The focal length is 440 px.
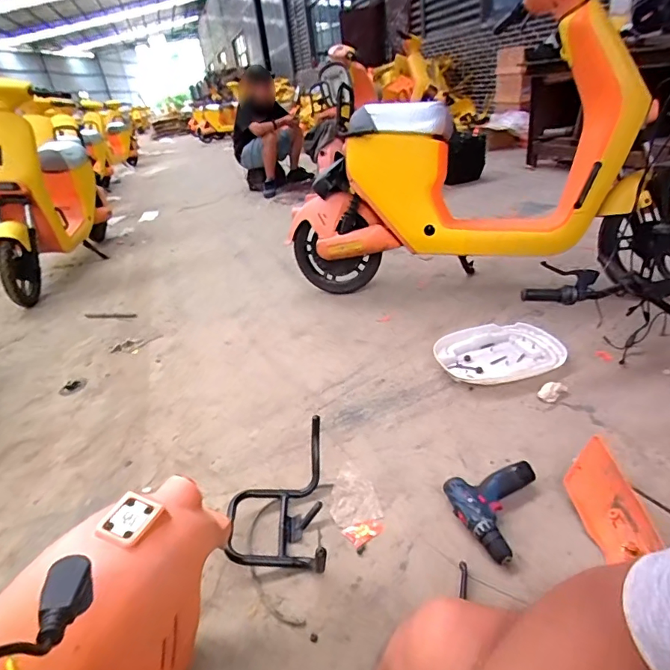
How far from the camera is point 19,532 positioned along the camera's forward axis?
3.409ft

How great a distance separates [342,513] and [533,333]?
0.896 meters

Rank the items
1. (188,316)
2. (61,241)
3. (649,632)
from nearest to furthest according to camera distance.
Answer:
(649,632) → (188,316) → (61,241)

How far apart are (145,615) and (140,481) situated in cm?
72.9

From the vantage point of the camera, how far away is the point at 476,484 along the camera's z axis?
3.134 feet

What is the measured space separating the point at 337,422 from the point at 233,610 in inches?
20.43

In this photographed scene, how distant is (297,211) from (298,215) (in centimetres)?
2.3

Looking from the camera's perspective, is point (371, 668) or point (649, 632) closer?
point (649, 632)

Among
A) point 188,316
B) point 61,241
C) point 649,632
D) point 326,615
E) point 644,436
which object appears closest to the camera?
point 649,632

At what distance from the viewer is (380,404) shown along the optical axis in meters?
1.266

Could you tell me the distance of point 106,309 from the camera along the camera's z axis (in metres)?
2.209

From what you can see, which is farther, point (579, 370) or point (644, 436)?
point (579, 370)

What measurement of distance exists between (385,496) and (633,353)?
90.8cm

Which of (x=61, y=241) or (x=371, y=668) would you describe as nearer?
(x=371, y=668)

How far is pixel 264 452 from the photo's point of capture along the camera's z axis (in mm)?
1165

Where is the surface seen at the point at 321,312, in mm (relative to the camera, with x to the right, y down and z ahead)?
(-54, -95, 1851)

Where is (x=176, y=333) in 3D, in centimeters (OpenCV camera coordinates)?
(-66.8, -0.8, 186.8)

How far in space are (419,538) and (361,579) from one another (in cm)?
14.0

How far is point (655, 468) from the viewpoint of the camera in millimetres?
962

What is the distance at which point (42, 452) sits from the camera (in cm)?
128.2

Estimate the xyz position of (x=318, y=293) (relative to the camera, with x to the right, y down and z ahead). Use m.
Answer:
(-0.072, -0.186, 1.994)

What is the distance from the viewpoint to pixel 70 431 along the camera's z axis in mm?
1342

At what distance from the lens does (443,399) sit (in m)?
1.249
